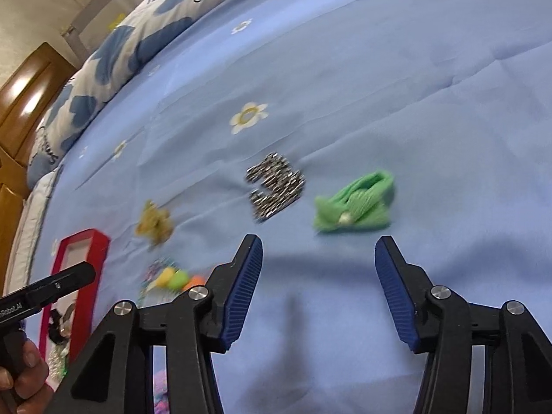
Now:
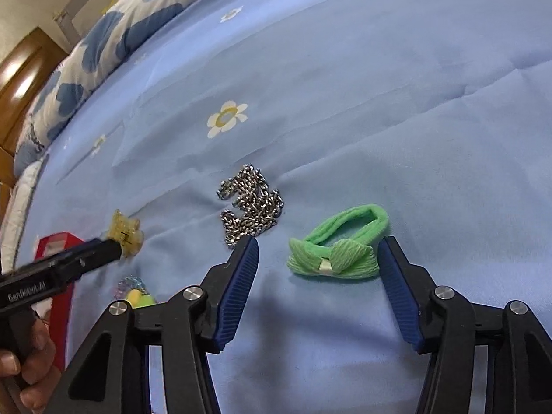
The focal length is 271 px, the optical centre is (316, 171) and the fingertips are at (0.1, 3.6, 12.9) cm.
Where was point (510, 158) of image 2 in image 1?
[494, 131]
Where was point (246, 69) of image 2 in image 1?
[263, 74]
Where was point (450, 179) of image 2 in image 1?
[444, 149]
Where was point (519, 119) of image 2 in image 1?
[500, 100]
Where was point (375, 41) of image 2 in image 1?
[376, 44]
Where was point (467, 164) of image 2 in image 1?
[458, 137]
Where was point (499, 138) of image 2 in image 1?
[483, 116]
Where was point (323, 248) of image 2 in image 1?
[342, 205]
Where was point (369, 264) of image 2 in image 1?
[381, 211]
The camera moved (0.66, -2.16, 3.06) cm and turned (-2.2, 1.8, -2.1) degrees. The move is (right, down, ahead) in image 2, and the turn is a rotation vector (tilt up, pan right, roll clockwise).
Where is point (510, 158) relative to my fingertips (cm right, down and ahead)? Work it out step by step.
Same point in image 1: (494, 131)
Lens distortion: too large to triangulate
Estimated depth ≈ 12.1 cm
Right of the camera ≈ 10.8 cm
Down from the camera ≈ -0.8 cm
From the fingertips = (right, down, depth) - fingertips = (10.8, -0.8, 12.1) - (0.1, 3.6, 12.9) = (10.7, -4.4, -0.8) cm
Between the fingers? no
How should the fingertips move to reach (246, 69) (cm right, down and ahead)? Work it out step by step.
Same point in image 1: (263, 74)
Lens distortion: too large to triangulate
Estimated depth ≈ 27.3 cm
Right of the camera ≈ -7.5 cm
Down from the camera ≈ -11.1 cm
From the fingertips = (right, down, depth) - fingertips = (-7.5, -11.1, 27.3) - (0.1, 3.6, 12.9) = (-7.6, -14.7, 14.4) cm
Between the fingers? no
